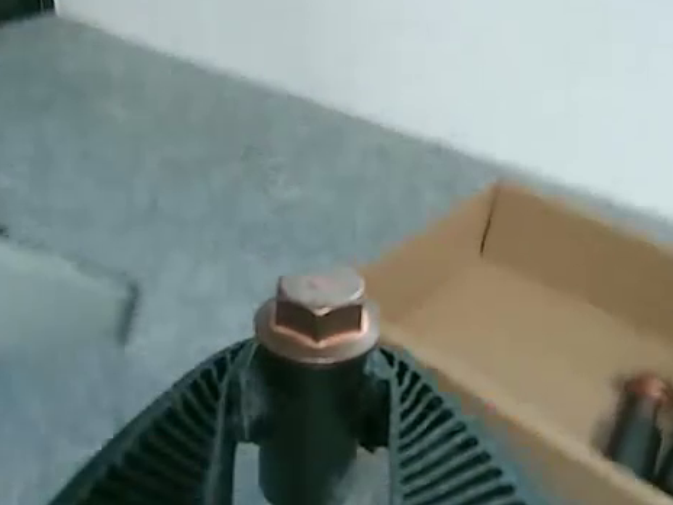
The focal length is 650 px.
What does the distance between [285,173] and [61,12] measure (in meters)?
0.415

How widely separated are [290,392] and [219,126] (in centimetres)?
41.5

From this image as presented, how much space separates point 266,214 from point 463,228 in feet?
0.399

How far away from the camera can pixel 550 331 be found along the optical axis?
1.052 ft

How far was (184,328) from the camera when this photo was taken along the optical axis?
30.9 cm

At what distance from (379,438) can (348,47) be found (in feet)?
1.478

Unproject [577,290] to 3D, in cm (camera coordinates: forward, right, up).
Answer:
(34.2, 12.7, -2.0)

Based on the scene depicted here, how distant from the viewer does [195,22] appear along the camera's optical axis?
0.597 metres

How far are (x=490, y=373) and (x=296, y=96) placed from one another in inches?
13.55

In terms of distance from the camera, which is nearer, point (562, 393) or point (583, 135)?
point (562, 393)

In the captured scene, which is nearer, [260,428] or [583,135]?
[260,428]

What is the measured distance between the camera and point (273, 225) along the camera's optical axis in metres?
0.388

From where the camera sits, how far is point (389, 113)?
52.5cm

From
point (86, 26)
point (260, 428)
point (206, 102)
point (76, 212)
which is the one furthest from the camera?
point (86, 26)

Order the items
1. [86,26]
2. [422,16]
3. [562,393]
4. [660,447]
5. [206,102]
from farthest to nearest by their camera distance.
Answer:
[86,26]
[206,102]
[422,16]
[562,393]
[660,447]

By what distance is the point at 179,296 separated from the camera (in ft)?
1.077

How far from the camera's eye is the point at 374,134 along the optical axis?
0.509 meters

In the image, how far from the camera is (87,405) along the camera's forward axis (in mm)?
267

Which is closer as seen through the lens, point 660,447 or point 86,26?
point 660,447

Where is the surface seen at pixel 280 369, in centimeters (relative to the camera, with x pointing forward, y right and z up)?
(10.7, -0.9, -1.9)

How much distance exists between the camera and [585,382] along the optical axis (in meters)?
0.294

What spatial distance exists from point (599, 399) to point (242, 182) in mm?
253

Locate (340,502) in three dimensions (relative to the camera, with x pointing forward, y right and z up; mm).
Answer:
(125, 1, -47)
